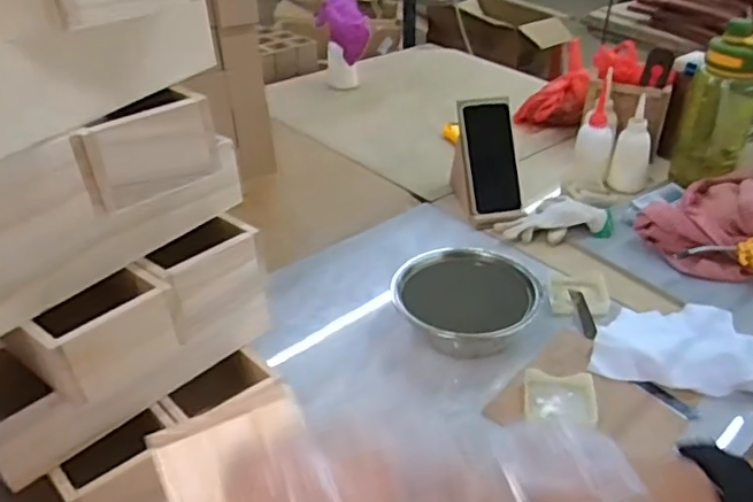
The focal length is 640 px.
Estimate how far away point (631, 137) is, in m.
1.038
